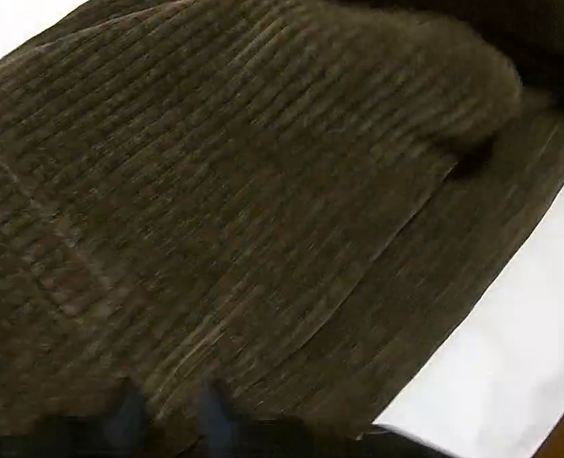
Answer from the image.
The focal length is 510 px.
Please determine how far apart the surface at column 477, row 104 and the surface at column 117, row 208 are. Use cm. Approx. 15.8 cm
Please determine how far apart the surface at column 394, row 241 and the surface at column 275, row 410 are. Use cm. Approx. 7.6 cm
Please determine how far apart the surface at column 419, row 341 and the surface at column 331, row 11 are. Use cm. Approx. 14.2 cm
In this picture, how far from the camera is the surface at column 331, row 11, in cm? Approx. 21.2 cm
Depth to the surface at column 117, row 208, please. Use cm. Approx. 17.2 cm
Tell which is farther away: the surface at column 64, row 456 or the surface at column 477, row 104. The surface at column 477, row 104
